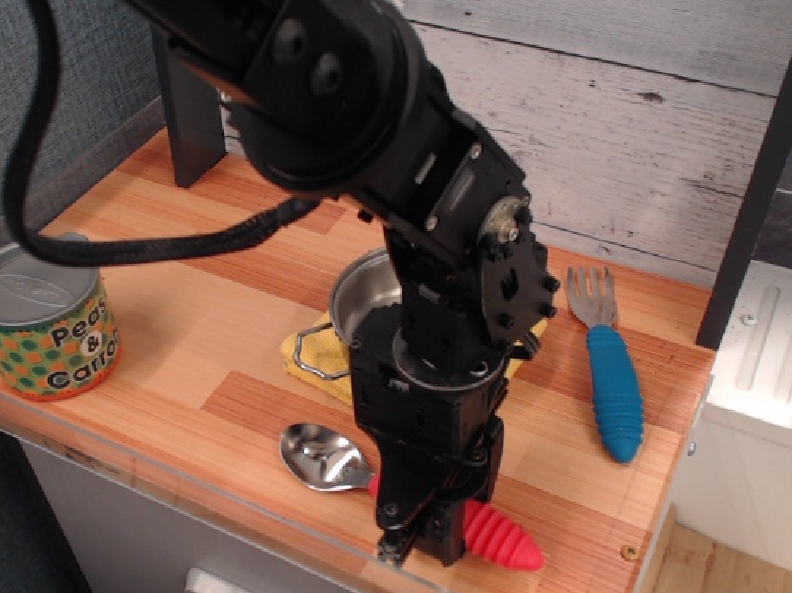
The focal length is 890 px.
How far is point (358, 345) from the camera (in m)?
0.328
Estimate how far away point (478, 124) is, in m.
0.234
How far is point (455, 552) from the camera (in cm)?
37.2
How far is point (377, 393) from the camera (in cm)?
33.5
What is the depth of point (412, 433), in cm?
34.0
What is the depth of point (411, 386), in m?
0.322
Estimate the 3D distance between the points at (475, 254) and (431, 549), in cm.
16.2
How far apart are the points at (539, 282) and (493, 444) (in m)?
0.095
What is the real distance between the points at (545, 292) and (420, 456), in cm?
8.1
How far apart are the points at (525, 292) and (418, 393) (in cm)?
5.7
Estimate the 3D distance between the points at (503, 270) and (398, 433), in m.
0.096
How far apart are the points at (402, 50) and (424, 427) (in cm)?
16.7
